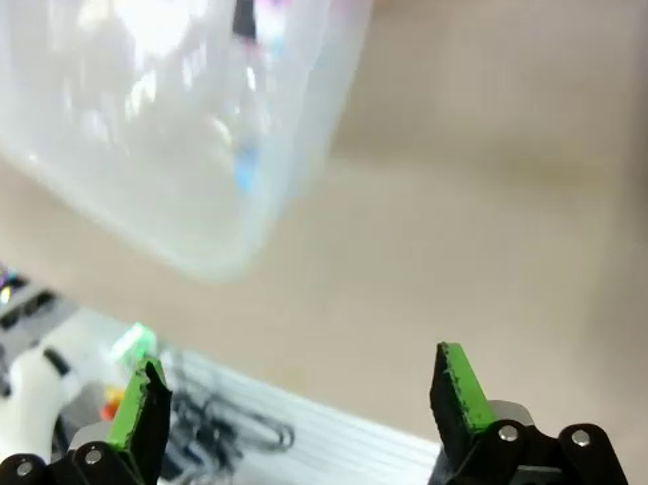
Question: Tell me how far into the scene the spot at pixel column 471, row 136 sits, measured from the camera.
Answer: Roughly 311 millimeters

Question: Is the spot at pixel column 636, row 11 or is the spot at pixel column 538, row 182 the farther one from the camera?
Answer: The spot at pixel column 538, row 182

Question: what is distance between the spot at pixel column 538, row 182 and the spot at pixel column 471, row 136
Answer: Roughly 55 millimeters

